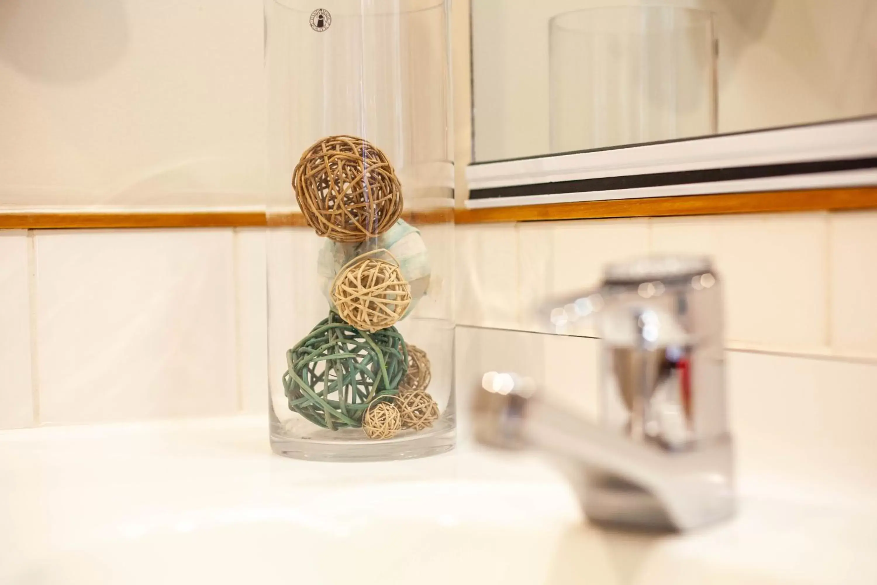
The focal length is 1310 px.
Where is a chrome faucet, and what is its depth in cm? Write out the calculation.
Pixel: (638, 402)
Edges: (617, 525), (654, 260)
Span in pixels = √((654 − 617)² + (525 − 260)²) = 268 px
True span ≈ 14.3 cm
Depth = focal length × true span ÷ span in pixels = 1310 × 14.3 ÷ 268 = 69.9 cm
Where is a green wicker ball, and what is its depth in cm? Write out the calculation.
Pixel: (343, 372)
Edges: (287, 397), (404, 344)
Span in pixels = √((404 − 287)² + (397 − 344)²) = 128 px
True span ≈ 8.6 cm
Depth = focal length × true span ÷ span in pixels = 1310 × 8.6 ÷ 128 = 88.0 cm
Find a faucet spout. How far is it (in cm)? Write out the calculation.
Pixel: (609, 461)
Edges: (474, 403), (732, 512)
Span in pixels = √((732 − 474)² + (512 − 403)²) = 280 px
True span ≈ 14.8 cm
Depth = focal length × true span ÷ span in pixels = 1310 × 14.8 ÷ 280 = 69.2 cm
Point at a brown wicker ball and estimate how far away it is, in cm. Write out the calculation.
Pixel: (347, 189)
Edges: (304, 151), (389, 227)
Span in pixels = √((389 − 304)² + (227 − 151)²) = 114 px
True span ≈ 7.5 cm
Depth = focal length × true span ÷ span in pixels = 1310 × 7.5 ÷ 114 = 86.2 cm
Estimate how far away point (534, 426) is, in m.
0.64
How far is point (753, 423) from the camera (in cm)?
80.2
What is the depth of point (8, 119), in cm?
97.2
